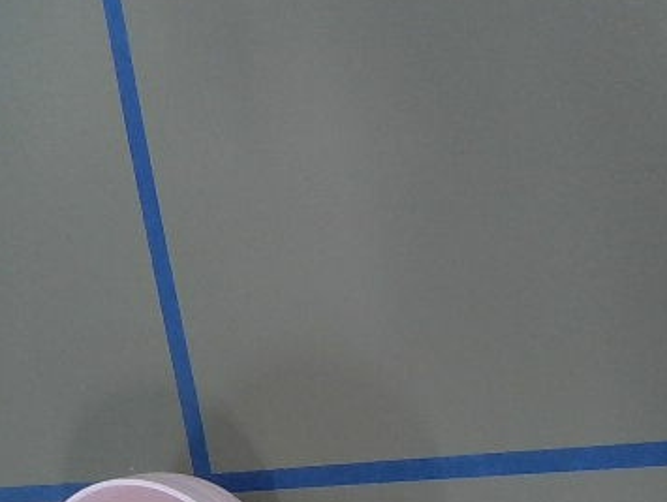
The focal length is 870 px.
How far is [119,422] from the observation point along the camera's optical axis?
17.23 inches

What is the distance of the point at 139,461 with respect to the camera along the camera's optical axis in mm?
435

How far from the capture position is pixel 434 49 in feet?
1.184

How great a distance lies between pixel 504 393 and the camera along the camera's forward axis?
1.180ft

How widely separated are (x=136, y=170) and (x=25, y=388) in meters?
0.134

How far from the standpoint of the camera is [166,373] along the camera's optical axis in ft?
1.392

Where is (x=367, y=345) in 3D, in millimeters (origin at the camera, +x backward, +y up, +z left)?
(-382, -42, -15)

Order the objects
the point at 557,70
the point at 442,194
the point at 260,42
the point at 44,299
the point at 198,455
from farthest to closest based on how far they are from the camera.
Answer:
1. the point at 44,299
2. the point at 198,455
3. the point at 260,42
4. the point at 442,194
5. the point at 557,70

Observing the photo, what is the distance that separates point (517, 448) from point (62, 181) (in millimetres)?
255

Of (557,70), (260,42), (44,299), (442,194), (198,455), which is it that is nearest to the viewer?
(557,70)

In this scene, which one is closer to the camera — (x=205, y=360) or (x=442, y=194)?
(x=442, y=194)

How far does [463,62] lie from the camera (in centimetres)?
35.7

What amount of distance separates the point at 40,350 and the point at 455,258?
22.7 centimetres

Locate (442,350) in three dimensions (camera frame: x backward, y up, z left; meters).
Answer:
(-0.369, -0.043, -0.047)

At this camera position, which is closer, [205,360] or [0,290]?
[205,360]

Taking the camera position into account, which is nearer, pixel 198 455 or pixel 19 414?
pixel 198 455

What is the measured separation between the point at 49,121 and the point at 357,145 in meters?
0.165

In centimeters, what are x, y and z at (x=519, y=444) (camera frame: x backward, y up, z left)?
(-35.9, -8.1, -7.8)

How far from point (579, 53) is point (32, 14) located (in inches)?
10.53

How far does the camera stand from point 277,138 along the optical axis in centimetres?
39.2

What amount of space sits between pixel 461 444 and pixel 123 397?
0.568 ft

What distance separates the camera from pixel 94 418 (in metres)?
0.443

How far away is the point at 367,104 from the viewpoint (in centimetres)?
37.4
